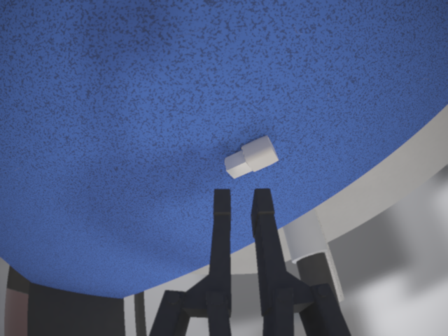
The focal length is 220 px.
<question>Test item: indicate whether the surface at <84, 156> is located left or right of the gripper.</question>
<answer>left</answer>
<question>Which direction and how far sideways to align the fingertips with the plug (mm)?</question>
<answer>9 right</answer>
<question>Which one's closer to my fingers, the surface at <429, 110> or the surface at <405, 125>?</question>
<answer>surface at <405, 125></answer>
